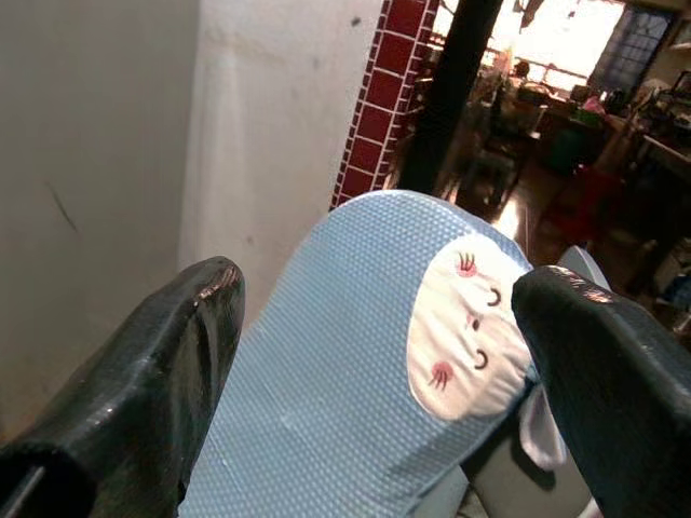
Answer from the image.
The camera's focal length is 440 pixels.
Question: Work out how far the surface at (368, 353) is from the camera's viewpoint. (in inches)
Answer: 16.4 inches

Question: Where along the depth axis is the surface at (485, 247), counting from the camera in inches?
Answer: 15.5 inches

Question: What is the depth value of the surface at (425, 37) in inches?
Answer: 23.6 inches

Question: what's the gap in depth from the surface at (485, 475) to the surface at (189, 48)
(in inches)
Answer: 13.0 inches

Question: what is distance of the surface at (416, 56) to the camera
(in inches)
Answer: 23.9 inches

